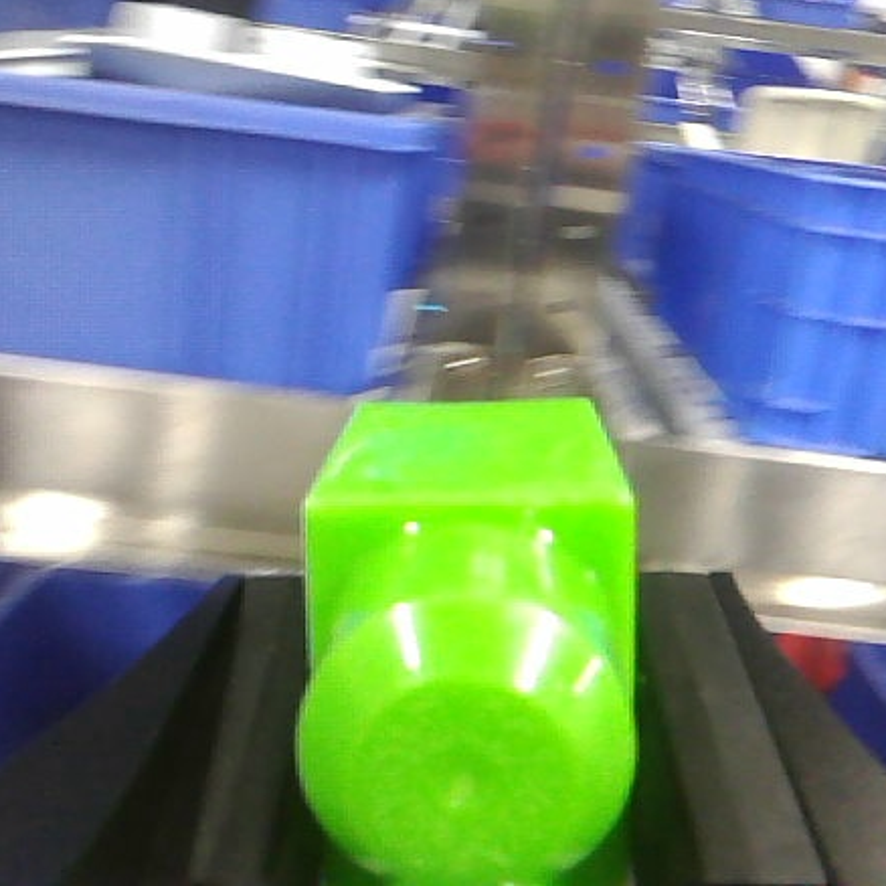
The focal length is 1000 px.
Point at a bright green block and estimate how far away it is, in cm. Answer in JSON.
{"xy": [468, 694], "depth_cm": 8.2}
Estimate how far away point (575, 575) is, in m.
0.094
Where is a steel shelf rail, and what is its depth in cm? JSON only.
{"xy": [37, 464], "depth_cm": 52.7}
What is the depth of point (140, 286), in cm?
53.1
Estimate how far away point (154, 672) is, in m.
0.092
